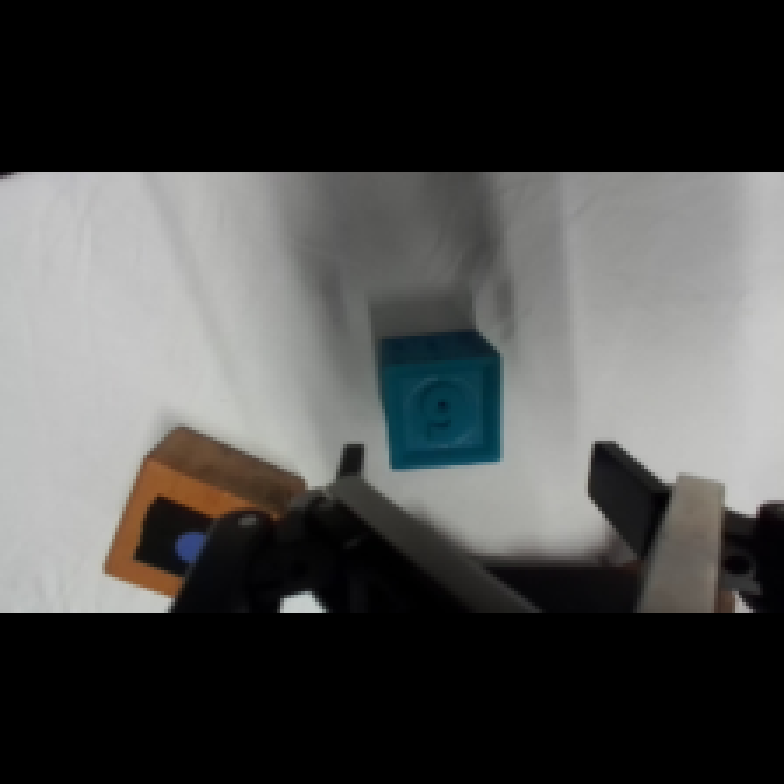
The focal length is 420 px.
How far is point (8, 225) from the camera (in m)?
0.218
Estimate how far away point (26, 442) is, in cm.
25.9
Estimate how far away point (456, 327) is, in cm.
23.9
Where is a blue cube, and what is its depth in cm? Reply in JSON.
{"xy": [439, 393], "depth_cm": 20.2}
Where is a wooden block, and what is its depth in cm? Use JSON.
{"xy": [194, 481], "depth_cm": 22.8}
